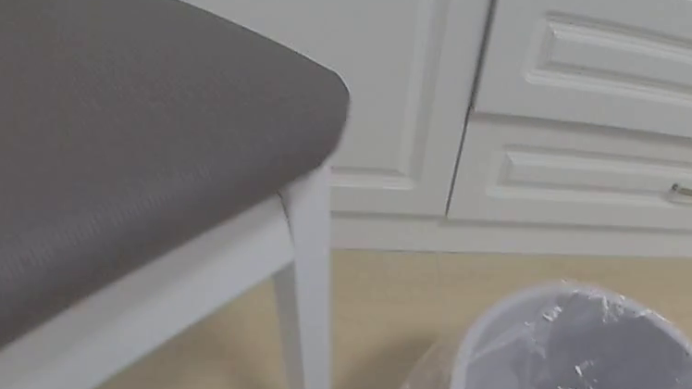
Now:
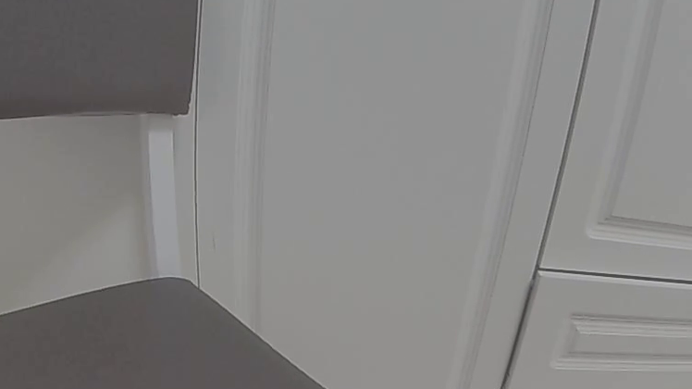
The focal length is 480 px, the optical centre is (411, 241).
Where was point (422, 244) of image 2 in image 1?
out of view
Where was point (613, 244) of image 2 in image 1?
out of view
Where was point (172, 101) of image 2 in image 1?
out of view
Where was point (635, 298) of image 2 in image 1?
[621, 2]
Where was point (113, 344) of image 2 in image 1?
out of view
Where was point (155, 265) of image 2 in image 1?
out of view
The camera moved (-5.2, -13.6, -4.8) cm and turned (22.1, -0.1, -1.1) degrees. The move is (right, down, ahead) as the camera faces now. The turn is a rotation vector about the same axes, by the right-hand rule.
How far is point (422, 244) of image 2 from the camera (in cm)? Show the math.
Match in image 1: out of view, so can't triangulate
Estimated depth: about 54.4 cm
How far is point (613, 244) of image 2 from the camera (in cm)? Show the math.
Match in image 1: out of view, so can't triangulate
Estimated depth: about 56.1 cm
